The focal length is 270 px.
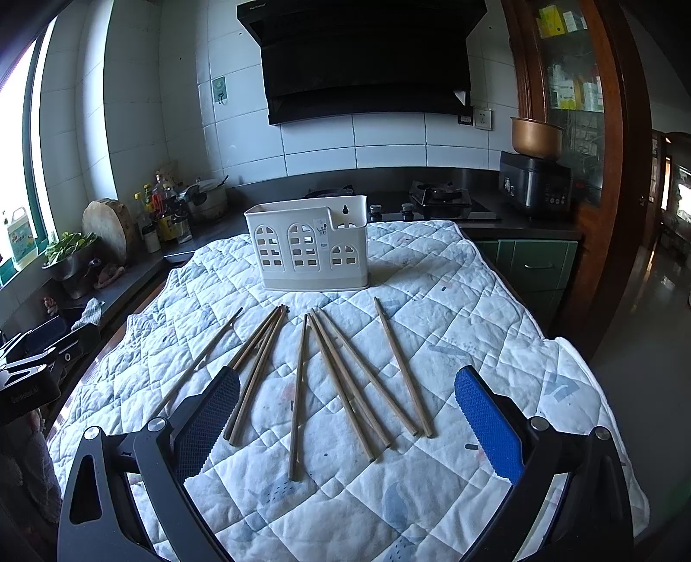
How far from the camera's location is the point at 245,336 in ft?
1.179

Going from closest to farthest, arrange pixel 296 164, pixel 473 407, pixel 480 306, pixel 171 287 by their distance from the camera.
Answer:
pixel 473 407 < pixel 480 306 < pixel 171 287 < pixel 296 164

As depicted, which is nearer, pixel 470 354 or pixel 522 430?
pixel 522 430

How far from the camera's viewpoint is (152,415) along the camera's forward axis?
239 millimetres

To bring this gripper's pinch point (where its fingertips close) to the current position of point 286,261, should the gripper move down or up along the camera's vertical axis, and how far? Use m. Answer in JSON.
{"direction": "up", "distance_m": 0.090}

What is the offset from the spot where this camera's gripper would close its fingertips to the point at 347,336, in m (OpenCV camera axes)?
(0.002, 0.018, 0.216)

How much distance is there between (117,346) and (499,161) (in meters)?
1.565

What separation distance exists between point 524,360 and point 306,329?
28.8 cm

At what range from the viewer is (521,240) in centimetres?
71.1

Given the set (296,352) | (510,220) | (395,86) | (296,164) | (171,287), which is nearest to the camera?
(296,352)

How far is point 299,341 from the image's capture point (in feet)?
1.097

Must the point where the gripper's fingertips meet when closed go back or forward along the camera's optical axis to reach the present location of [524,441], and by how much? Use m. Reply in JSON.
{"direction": "back", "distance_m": 0.074}

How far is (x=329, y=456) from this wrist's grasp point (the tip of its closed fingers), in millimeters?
134

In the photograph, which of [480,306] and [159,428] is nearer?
[159,428]

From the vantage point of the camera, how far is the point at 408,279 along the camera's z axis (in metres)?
0.447

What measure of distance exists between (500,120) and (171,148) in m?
1.669

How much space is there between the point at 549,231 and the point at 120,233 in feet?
4.890

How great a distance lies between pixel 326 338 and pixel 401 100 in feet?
3.468

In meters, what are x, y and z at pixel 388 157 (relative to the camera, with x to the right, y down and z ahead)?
(0.201, -0.620, 1.084)

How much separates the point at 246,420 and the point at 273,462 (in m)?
0.059

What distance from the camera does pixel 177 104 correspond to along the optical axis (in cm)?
89.8

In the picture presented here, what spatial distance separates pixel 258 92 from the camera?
91.0 centimetres

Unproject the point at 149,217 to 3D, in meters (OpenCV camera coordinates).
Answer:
(-0.818, -0.322, 0.864)

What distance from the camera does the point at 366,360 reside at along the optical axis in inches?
12.07

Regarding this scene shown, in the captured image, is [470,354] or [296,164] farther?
[296,164]

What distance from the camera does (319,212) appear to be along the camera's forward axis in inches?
14.50

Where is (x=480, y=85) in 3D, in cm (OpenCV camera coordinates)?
(63.6, -97.7, 83.1)
